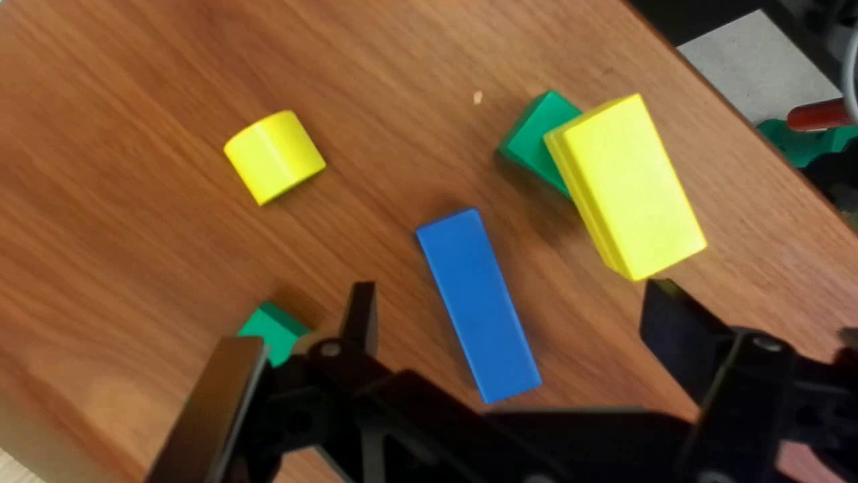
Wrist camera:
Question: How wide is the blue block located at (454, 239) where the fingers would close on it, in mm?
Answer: approximately 29 millimeters

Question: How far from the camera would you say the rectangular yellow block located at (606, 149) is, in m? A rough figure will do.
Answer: approximately 0.18 meters

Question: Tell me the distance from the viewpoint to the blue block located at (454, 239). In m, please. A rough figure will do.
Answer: approximately 0.22 meters

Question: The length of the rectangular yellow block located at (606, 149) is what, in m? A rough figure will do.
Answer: approximately 0.06 meters

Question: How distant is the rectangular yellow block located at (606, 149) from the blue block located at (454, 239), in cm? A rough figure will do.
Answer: approximately 8 centimeters

